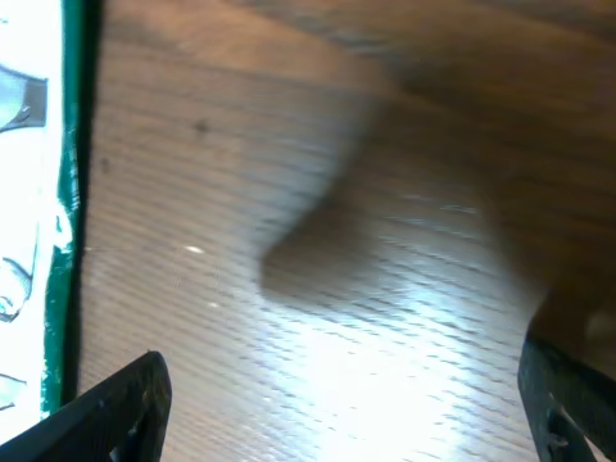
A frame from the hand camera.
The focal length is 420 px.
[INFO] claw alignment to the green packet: Left: 4 inches, then up: 3 inches.
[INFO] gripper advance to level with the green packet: 2 inches.
